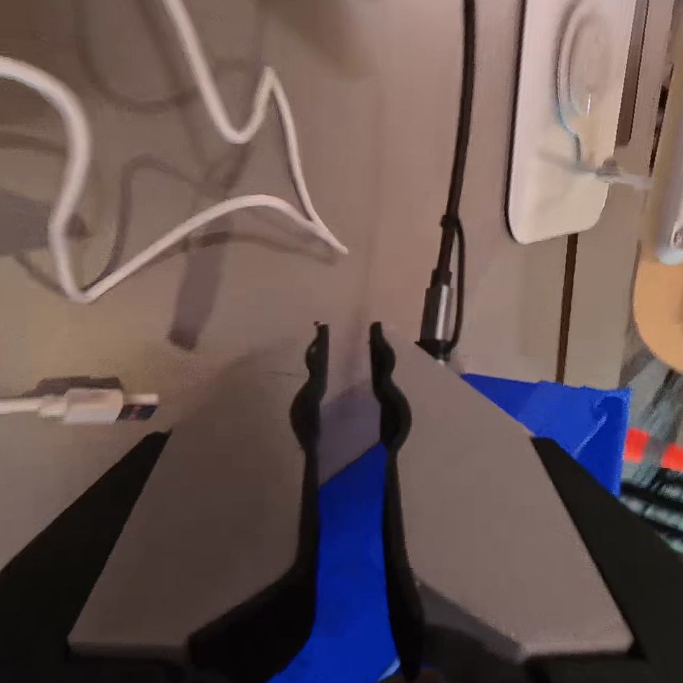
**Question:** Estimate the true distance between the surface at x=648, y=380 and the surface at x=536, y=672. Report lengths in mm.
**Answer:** about 4203 millimetres

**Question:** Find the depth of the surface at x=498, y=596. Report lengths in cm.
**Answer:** about 6.6 centimetres

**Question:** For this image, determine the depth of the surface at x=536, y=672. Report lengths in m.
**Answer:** about 0.059 metres

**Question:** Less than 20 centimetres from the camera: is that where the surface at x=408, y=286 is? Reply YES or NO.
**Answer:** NO

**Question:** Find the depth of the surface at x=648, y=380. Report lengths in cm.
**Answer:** about 372.1 centimetres

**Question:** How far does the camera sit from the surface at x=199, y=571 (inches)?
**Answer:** about 2.8 inches

